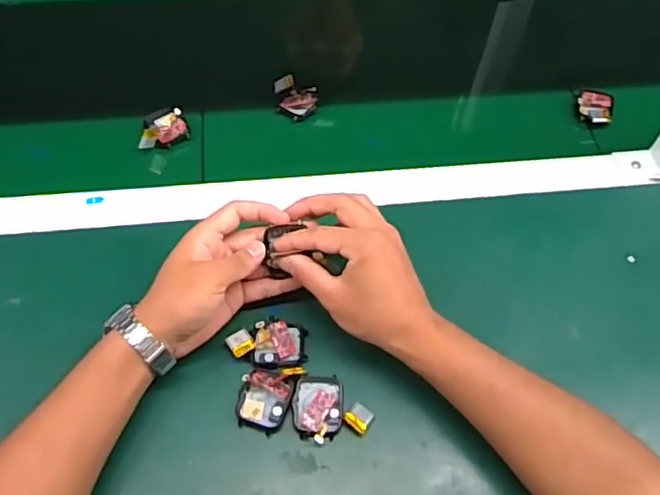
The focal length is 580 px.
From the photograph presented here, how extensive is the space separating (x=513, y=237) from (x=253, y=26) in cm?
88.9

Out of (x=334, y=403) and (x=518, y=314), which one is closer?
(x=334, y=403)

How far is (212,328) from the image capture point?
1.529 ft

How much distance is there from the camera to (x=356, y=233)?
424mm

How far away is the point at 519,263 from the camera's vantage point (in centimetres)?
53.4

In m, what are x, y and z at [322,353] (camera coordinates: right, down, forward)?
(-0.006, 0.086, 0.473)

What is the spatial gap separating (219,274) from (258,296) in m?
0.058

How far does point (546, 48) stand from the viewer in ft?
3.355

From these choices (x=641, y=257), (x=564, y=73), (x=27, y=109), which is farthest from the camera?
(x=27, y=109)

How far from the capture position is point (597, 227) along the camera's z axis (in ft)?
1.794

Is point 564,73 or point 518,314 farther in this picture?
point 564,73

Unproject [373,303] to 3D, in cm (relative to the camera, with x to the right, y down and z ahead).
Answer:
(3.1, 4.0, 41.4)

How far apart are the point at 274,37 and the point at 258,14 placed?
5.5 centimetres

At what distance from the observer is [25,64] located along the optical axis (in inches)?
47.23

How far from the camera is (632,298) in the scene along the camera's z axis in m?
0.514

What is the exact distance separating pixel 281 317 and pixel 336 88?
32.13 inches

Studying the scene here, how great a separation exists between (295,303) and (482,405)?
171 millimetres

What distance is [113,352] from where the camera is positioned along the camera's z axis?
408 millimetres

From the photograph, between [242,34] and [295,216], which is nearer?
[295,216]

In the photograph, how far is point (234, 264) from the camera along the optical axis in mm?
438

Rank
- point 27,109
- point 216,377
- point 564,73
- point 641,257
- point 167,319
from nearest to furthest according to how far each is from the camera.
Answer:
point 167,319 < point 216,377 < point 641,257 < point 564,73 < point 27,109

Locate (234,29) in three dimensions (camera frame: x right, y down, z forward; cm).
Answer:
(-20.1, -46.1, 123.1)

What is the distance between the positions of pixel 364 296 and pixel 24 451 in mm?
241
